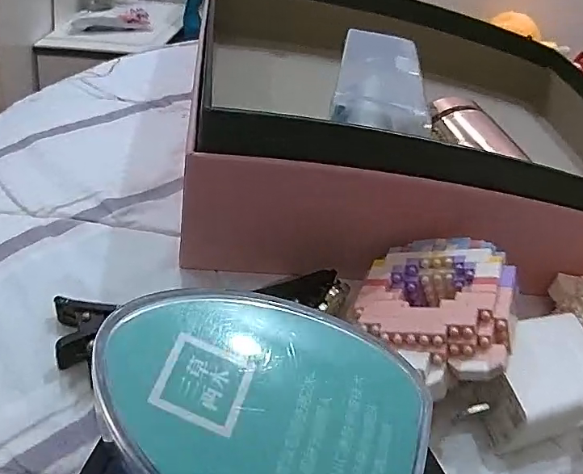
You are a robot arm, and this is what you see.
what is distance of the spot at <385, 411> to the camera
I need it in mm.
94 mm
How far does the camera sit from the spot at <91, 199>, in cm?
18.0 cm
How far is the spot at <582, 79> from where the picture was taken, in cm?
32.7 cm
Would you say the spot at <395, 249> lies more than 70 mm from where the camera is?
yes
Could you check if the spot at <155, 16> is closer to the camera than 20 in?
no
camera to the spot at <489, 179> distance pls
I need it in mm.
156 mm
